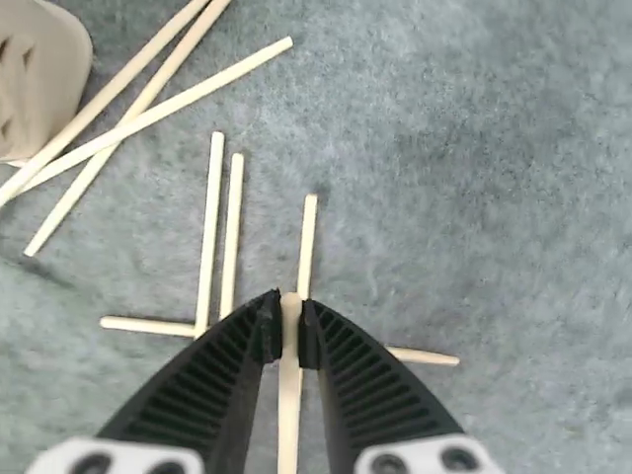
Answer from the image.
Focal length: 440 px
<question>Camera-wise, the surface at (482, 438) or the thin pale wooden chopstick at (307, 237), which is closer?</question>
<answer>thin pale wooden chopstick at (307, 237)</answer>
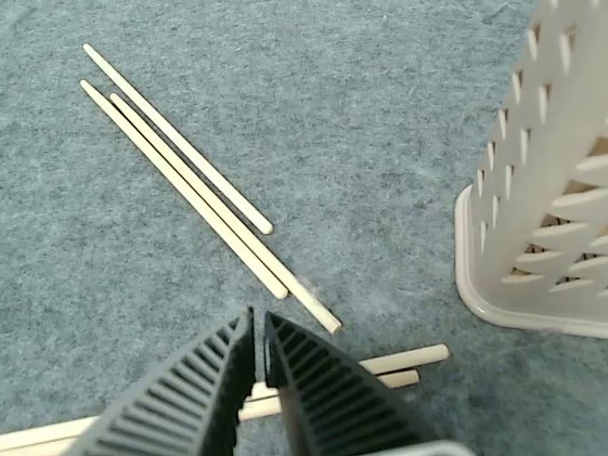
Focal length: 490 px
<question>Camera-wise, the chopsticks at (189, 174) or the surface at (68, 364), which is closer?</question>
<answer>surface at (68, 364)</answer>
